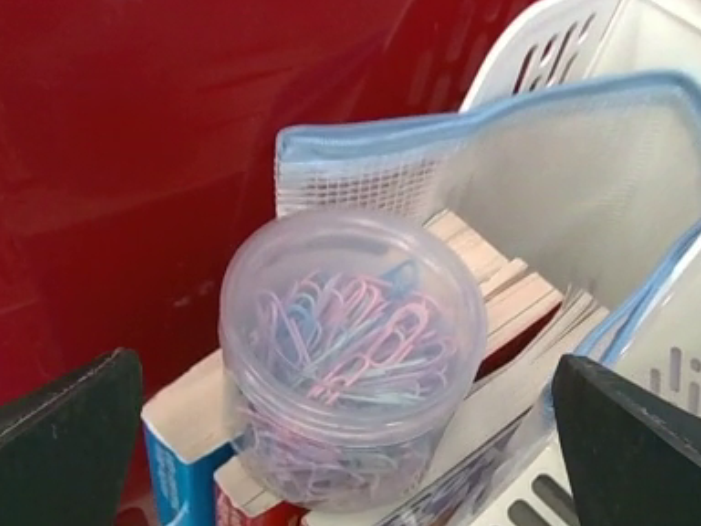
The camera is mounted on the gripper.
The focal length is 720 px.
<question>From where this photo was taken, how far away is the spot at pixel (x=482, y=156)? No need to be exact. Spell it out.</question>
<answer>nine inches</answer>
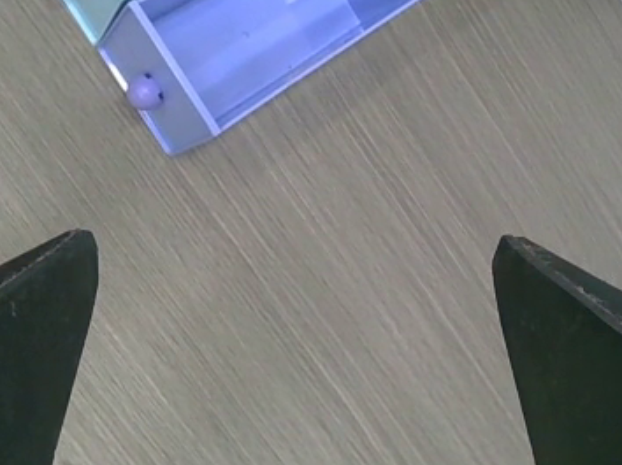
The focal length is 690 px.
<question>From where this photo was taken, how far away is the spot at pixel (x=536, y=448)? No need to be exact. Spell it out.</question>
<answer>five inches</answer>
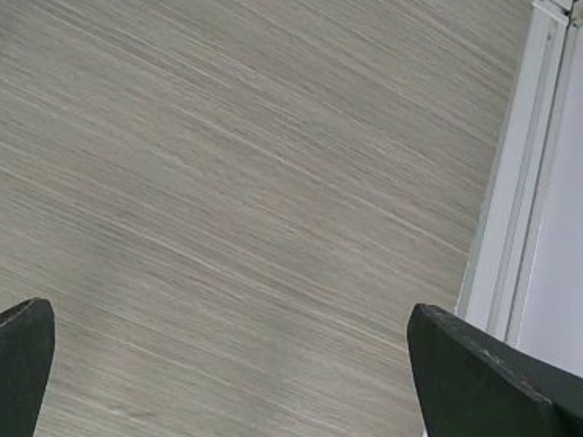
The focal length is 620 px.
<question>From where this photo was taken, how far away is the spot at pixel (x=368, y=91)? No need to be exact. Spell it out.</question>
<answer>nineteen inches</answer>
